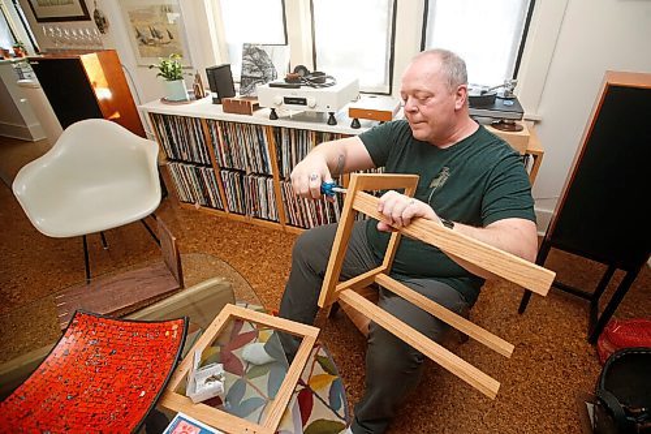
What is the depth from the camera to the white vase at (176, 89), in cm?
214.5
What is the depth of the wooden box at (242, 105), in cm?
189.5
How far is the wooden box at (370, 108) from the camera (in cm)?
161.4
